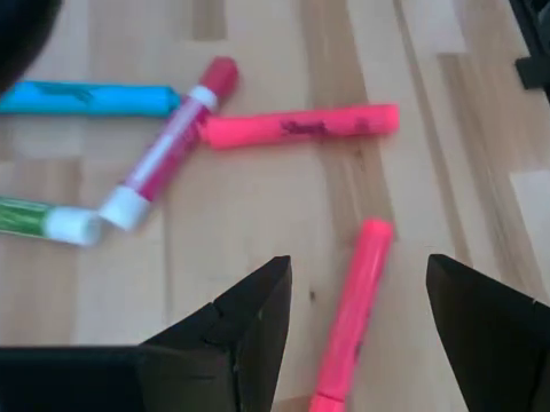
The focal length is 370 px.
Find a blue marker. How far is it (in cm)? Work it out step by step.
Location: (80, 100)
Edges: (85, 82), (85, 113)
Span in pixels = 113 - 82 = 31 px
Real span ~ 1.8 cm
Depth = focal length * real span / span in pixels = 370 * 1.8 / 31 = 21.5 cm
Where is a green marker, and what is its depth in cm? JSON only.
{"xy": [23, 218], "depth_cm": 18.3}
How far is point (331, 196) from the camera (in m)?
0.228
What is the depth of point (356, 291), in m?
0.199
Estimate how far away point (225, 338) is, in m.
0.060
